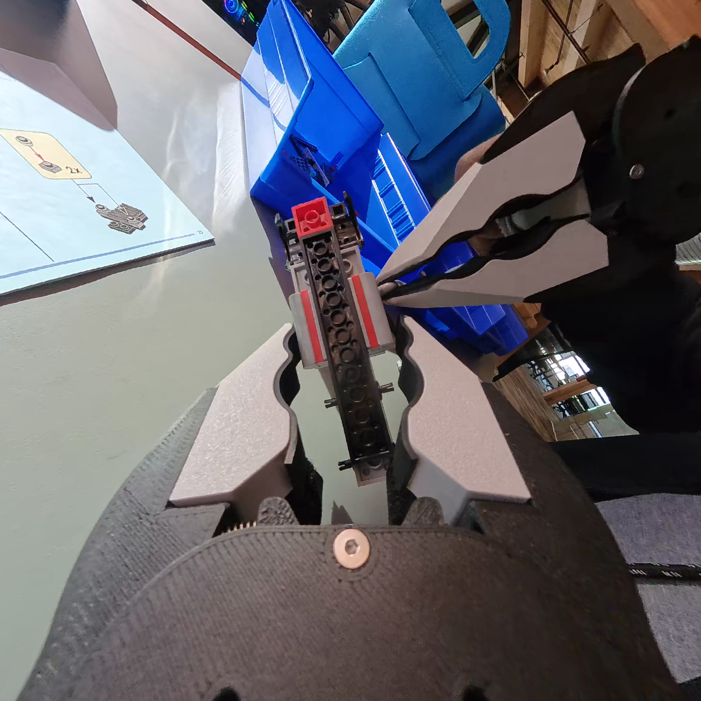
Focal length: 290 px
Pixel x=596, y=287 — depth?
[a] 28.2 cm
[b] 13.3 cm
[b]
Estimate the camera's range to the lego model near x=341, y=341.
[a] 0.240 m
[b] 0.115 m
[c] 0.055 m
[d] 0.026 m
[b]
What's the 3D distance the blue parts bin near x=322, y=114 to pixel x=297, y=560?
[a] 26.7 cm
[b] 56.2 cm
[b]
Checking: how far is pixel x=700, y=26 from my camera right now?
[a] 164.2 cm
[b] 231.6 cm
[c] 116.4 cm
[b]
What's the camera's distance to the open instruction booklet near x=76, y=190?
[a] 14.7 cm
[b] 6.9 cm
[a]
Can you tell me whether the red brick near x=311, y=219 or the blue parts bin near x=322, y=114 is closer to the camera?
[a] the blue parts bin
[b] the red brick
[b]
